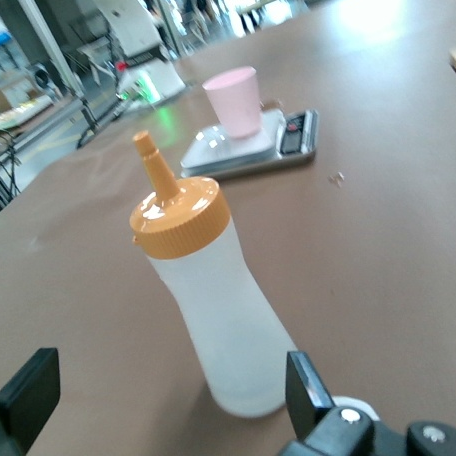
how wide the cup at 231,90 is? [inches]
2.5 inches
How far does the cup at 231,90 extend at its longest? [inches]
3.9 inches
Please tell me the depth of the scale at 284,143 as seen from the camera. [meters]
0.547 meters
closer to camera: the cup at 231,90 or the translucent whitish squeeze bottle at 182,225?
the translucent whitish squeeze bottle
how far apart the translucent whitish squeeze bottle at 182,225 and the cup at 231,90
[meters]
0.387 meters
